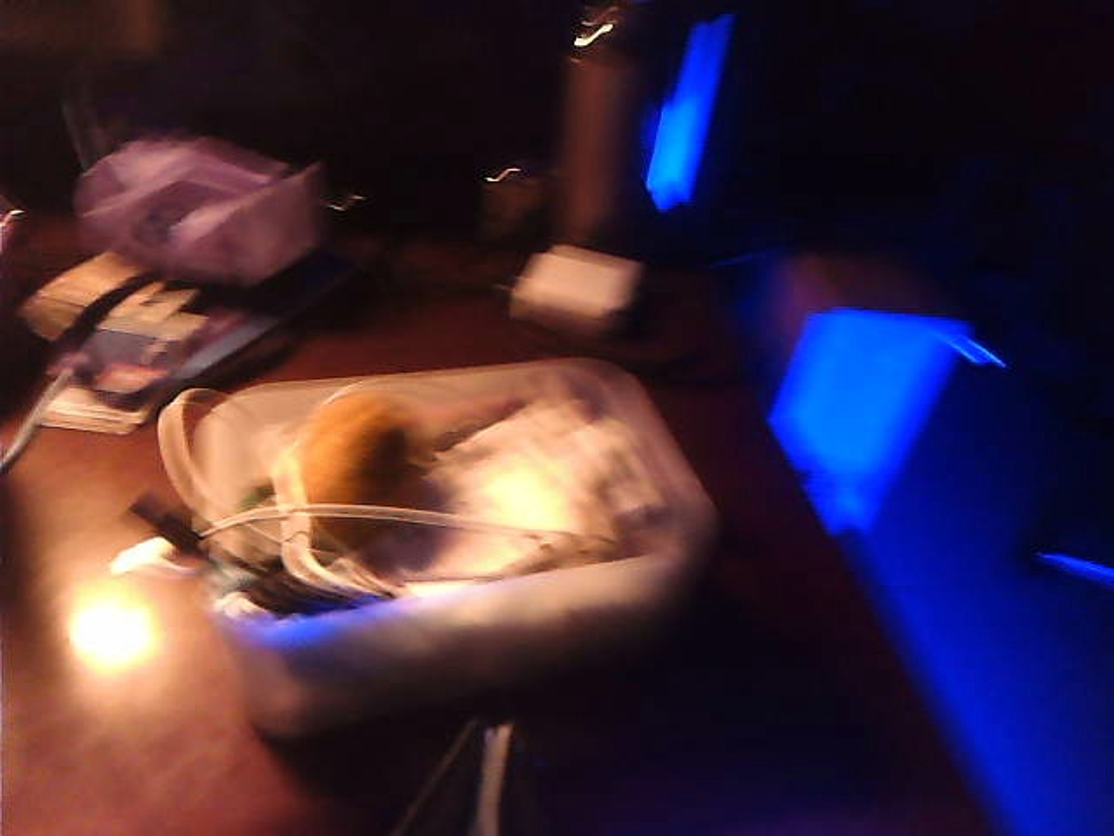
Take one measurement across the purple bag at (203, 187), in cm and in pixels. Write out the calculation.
Physical span ≈ 10.6 cm
Endpoints: (184, 275), (214, 139)
Span in pixels = sqrt((214 - 184)^2 + (275 - 139)^2) = 139 px
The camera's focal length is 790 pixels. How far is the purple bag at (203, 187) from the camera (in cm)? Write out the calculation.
Distance = focal length * physical span / span in pixels = 790 * 10.6 / 139 = 60.2 cm
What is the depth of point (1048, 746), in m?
1.260
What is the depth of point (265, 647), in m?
0.315
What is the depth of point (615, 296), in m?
0.641
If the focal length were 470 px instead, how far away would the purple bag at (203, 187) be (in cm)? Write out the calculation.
Distance = focal length * physical span / span in pixels = 470 * 10.6 / 139 = 35.8 cm
